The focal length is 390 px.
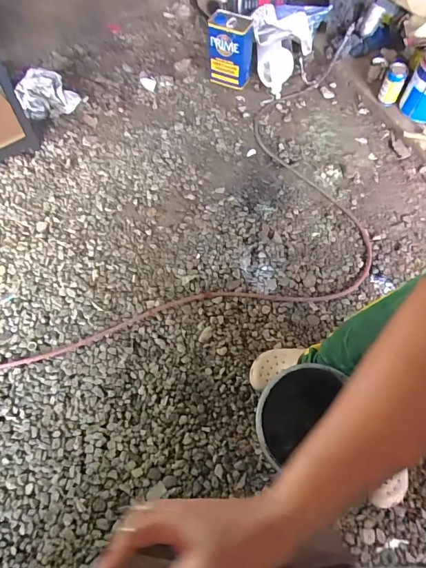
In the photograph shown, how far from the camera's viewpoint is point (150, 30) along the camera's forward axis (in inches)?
79.21

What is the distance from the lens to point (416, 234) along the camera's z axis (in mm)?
1401

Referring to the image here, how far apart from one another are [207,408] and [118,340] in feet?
1.13

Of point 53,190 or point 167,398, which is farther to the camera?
point 53,190

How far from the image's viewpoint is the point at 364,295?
127.9cm

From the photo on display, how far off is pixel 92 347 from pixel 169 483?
460mm

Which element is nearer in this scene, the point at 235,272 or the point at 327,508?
the point at 327,508

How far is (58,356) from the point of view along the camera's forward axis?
3.947 feet

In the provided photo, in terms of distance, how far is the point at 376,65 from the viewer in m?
1.59

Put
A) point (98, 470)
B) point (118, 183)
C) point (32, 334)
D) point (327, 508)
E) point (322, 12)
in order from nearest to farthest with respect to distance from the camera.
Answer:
point (327, 508)
point (98, 470)
point (32, 334)
point (118, 183)
point (322, 12)

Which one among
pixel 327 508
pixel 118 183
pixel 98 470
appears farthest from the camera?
pixel 118 183

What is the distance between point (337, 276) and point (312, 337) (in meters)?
0.23

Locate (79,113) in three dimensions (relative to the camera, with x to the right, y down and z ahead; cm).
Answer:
(-57.7, -73.8, 169.3)

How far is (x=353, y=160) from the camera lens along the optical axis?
5.084 ft

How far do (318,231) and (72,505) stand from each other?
1133 millimetres

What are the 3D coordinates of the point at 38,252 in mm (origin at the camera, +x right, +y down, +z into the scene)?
(-610, -110, 1371)

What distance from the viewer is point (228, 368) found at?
1178 millimetres

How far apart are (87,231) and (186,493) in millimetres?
922

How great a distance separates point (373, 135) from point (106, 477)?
5.141ft

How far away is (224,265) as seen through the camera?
1.33 meters

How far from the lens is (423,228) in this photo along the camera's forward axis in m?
1.41

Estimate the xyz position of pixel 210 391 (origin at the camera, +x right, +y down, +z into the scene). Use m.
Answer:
(-0.007, 0.315, 1.150)

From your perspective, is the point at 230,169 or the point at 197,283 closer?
the point at 197,283
